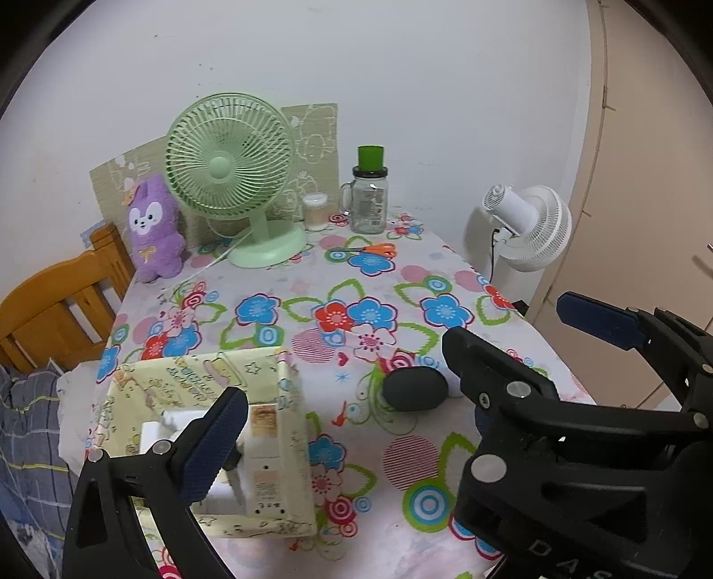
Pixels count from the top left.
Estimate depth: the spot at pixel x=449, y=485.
22.0 cm
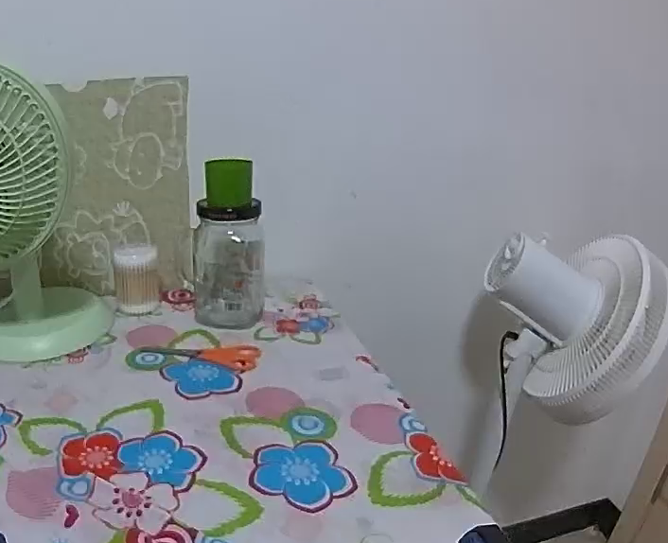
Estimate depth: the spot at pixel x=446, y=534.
37.5 cm
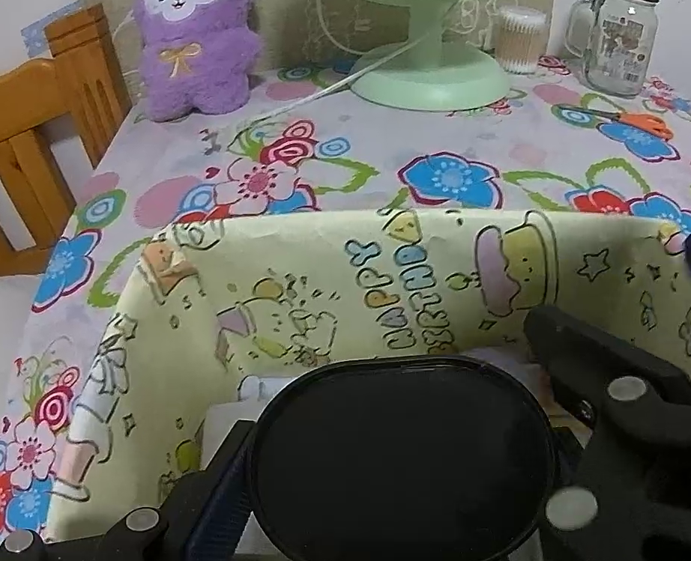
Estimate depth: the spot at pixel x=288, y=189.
33.7 cm
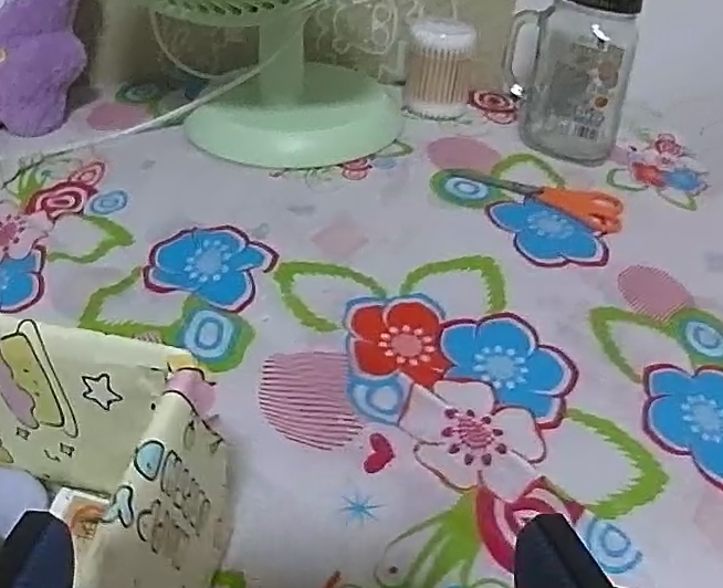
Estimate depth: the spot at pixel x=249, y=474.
27.5 cm
